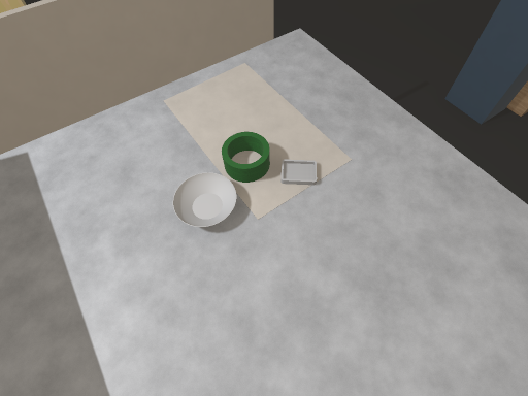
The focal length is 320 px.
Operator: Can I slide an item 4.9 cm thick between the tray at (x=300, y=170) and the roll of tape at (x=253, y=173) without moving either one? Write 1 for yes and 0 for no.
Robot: 0
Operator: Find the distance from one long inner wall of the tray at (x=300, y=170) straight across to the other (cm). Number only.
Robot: 4.8
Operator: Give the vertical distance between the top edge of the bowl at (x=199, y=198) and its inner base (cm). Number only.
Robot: 2.9
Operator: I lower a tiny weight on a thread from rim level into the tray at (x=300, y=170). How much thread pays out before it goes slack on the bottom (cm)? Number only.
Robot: 0.8
